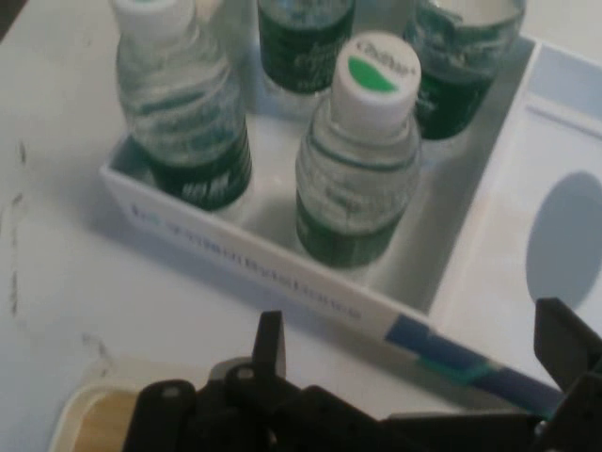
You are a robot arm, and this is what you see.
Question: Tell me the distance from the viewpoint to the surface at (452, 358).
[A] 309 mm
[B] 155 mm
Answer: [A]

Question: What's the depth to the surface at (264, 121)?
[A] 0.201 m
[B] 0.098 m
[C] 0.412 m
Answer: [C]

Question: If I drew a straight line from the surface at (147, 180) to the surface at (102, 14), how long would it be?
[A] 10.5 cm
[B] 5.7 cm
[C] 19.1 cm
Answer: [C]

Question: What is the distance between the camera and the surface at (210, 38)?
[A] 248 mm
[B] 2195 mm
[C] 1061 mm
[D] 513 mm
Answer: [A]

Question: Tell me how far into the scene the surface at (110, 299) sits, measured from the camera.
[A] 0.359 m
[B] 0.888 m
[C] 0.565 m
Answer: [A]

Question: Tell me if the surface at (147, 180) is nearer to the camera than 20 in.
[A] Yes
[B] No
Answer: [A]

